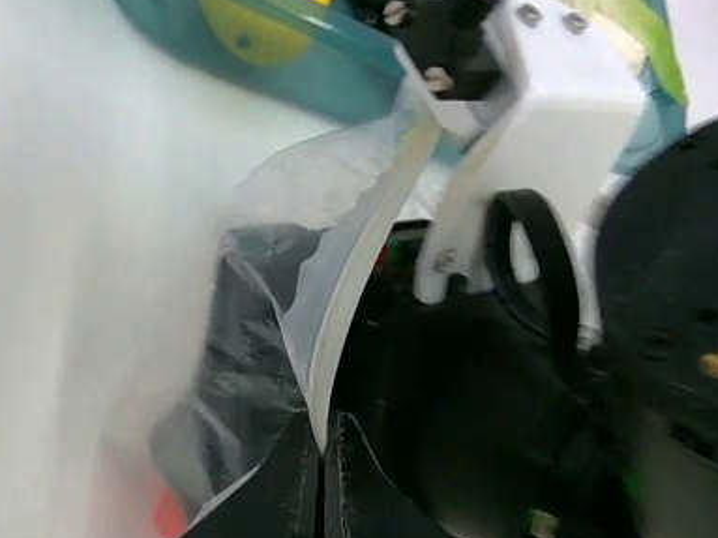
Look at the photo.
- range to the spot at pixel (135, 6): 331 millimeters
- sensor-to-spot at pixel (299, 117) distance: 387 millimeters
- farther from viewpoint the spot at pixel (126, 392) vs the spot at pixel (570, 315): the spot at pixel (126, 392)
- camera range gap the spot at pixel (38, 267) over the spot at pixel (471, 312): 102 millimeters
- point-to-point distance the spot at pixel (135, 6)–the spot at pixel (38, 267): 129 millimeters
